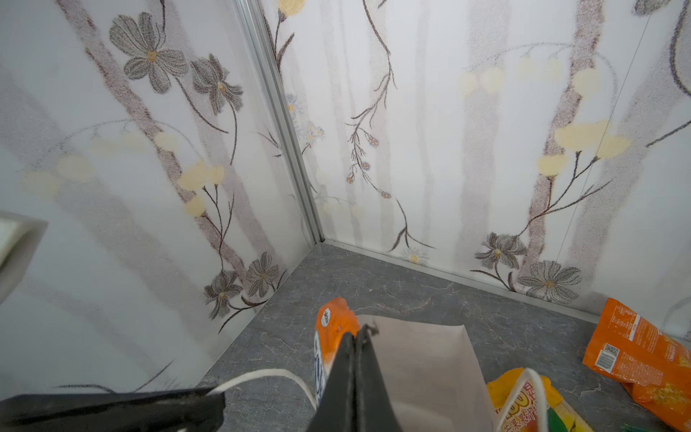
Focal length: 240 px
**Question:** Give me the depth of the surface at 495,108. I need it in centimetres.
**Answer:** About 40 centimetres.

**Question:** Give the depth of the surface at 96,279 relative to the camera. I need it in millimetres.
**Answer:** Depth: 360 millimetres.

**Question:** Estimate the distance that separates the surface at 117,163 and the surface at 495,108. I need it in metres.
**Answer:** I get 0.59 metres.

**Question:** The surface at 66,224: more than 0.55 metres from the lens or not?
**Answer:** No.

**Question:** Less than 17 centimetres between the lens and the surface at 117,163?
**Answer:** No.

